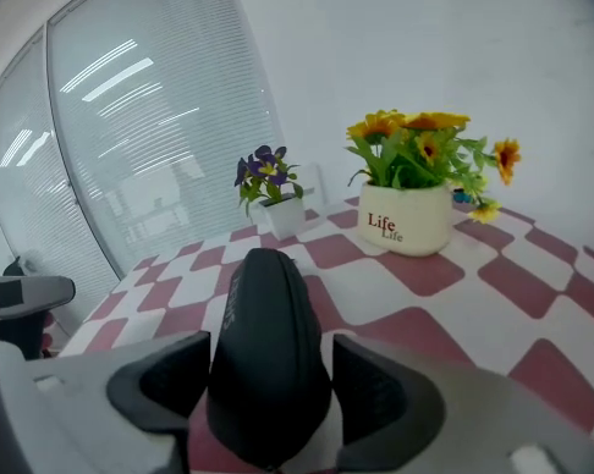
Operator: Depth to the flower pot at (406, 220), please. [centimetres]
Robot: 19.3
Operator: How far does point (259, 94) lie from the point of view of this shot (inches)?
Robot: 26.0
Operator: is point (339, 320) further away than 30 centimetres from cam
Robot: no
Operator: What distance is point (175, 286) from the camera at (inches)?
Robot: 9.8
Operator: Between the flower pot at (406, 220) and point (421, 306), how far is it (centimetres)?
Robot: 9.2
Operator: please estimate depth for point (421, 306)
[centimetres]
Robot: 14.2
